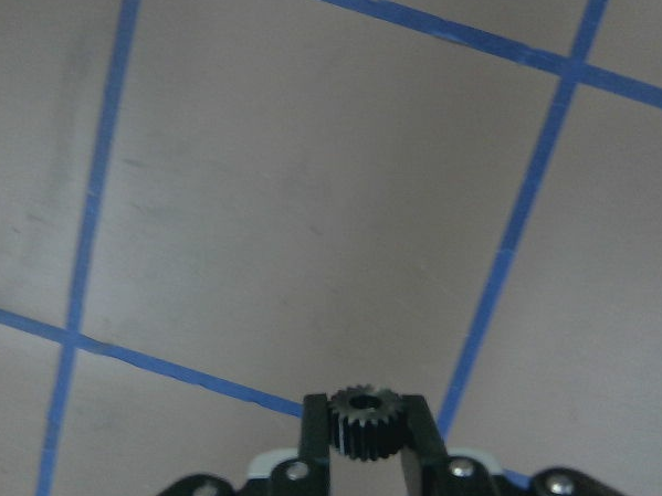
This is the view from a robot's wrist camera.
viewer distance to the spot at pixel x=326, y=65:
28.0 cm
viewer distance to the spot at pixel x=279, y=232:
30.2 cm
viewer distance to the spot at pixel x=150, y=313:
31.9 cm
